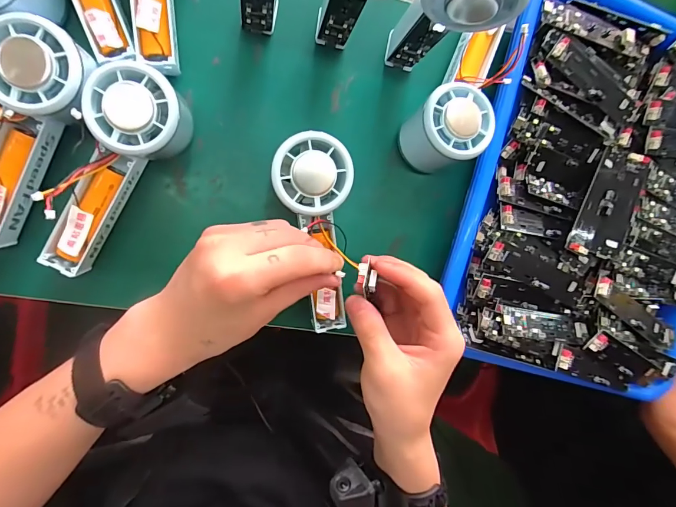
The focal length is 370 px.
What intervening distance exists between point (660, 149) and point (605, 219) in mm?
89

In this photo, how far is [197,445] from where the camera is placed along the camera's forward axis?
13.42 inches

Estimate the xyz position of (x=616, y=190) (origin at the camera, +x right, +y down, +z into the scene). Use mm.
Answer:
(231, -53, 315)

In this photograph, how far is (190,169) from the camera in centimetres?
29.7

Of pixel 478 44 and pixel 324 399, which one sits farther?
pixel 324 399

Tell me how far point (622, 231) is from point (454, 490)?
1.475 meters

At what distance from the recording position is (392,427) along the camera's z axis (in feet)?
0.872

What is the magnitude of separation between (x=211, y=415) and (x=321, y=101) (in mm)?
302

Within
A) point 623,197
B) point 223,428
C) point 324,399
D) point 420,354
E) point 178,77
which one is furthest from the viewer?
point 324,399

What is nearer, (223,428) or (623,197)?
(623,197)

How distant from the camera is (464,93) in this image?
0.283 metres

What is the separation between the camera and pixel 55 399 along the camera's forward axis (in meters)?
0.240

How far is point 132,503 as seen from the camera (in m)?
0.307

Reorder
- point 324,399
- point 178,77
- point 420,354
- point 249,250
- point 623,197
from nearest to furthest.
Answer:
point 249,250 → point 420,354 → point 178,77 → point 623,197 → point 324,399

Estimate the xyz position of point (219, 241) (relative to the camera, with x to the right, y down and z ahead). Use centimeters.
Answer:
(-6.9, -0.7, 21.5)

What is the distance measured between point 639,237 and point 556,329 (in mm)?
111

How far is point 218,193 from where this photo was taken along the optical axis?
30.4 centimetres

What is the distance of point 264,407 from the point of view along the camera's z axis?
0.374 meters

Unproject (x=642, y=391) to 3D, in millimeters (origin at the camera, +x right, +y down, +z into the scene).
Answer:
(281, 127, 357)

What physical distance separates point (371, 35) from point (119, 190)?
9.35 inches

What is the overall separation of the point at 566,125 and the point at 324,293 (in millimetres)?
243

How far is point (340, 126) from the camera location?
0.321 meters
